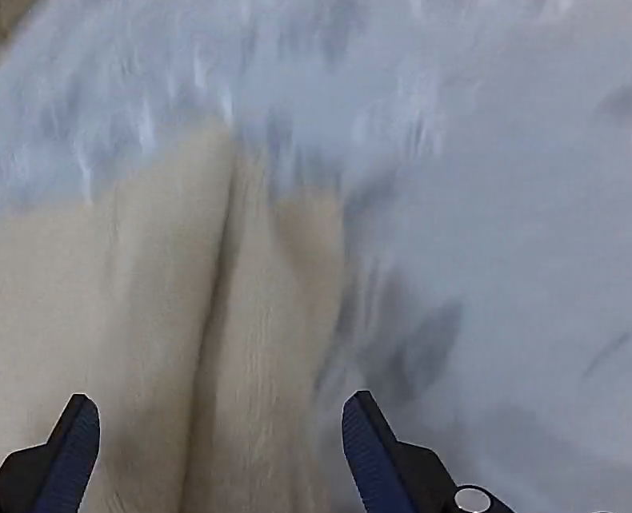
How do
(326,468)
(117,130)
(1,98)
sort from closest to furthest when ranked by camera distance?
(326,468)
(117,130)
(1,98)

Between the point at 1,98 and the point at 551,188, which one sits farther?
the point at 1,98

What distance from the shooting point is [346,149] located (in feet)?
0.904

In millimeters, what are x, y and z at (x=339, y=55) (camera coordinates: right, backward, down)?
(21, -333, -142)

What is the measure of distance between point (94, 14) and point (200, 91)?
48.3cm

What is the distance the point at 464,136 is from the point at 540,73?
6.9 centimetres

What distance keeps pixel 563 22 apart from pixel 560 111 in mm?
91

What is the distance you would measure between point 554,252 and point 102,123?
39.3cm

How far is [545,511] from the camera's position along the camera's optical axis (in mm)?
141

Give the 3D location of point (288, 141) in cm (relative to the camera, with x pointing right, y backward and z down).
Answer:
(-1.6, -29.9, -7.0)

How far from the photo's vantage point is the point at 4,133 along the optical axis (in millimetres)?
540

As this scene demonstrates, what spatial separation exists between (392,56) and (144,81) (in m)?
0.250

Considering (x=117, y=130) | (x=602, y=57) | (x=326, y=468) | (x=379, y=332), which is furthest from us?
(x=117, y=130)

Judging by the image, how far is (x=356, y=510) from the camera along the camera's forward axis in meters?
0.164

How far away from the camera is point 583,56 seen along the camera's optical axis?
0.816ft

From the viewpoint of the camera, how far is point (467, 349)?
0.613 feet

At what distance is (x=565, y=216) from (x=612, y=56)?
0.127 metres

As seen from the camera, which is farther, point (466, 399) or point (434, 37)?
point (434, 37)

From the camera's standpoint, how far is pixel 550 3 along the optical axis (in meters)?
0.286

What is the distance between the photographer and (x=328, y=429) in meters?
0.184

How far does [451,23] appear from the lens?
0.309m

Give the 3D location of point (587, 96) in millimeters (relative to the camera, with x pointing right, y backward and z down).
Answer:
(151, -232, -86)
